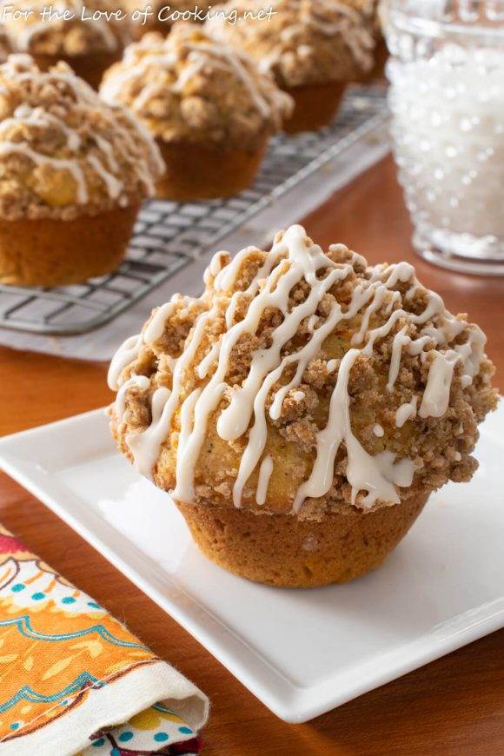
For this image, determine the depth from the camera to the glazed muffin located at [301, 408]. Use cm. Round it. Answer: Roughly 35 cm.
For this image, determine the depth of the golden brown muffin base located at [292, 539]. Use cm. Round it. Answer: Roughly 37 cm.
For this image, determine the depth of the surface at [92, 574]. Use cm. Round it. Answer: Roughly 39 cm.
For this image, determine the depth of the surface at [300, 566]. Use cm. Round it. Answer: Roughly 37 cm.
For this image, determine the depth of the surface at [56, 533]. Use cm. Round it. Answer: Roughly 41 cm.
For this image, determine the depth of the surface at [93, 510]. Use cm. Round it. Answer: Roughly 40 cm.
